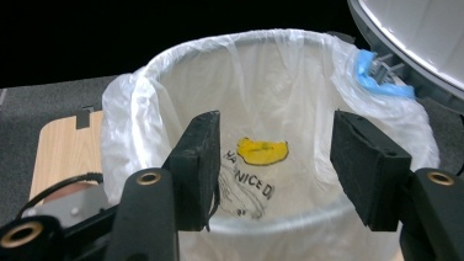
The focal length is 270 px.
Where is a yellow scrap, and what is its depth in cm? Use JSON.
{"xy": [261, 150], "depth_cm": 29.4}
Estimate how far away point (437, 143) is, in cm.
134.1
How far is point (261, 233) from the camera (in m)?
0.135
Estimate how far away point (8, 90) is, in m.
1.308
